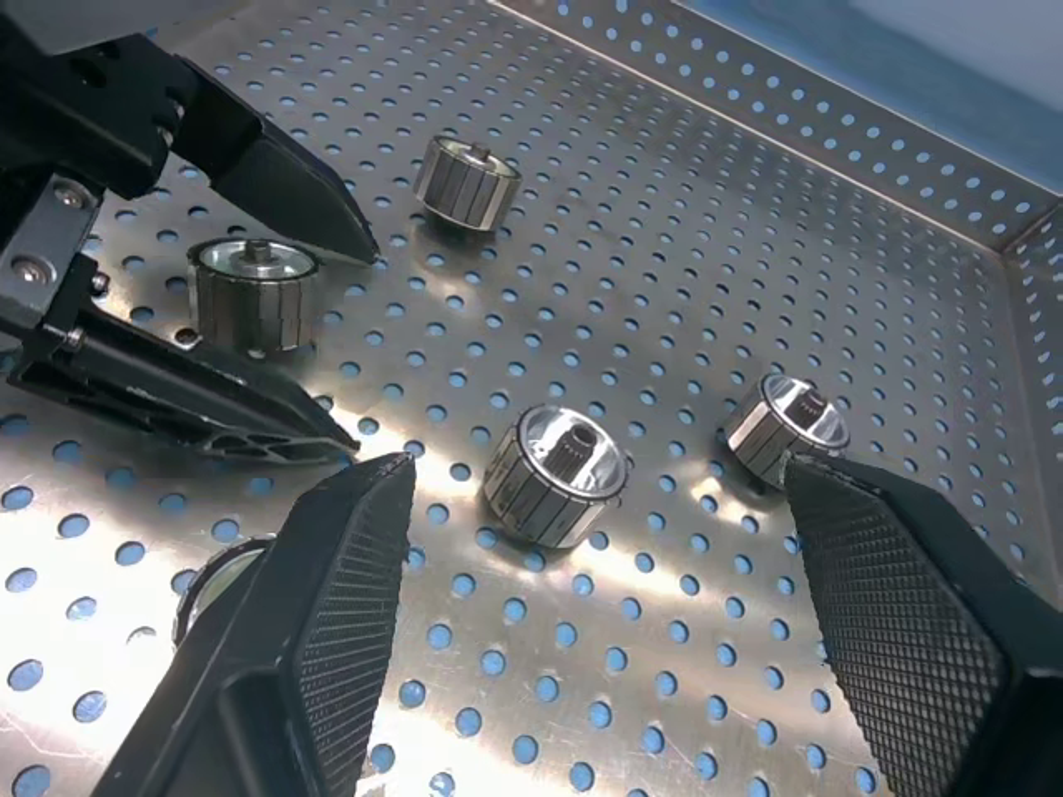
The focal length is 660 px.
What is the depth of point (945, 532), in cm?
7.2
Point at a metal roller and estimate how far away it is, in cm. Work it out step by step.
Pixel: (555, 469)
Edge pixels: (506, 431), (593, 518)
Size in the image = sqrt((593 - 506)**2 + (518 - 431)**2) = 123 px
Physical size ~ 3.3 cm
Depth = focal length * physical size / size in the image = 660 * 3.3 / 123 = 17.7 cm
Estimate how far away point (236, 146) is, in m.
0.190
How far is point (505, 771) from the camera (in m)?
0.157
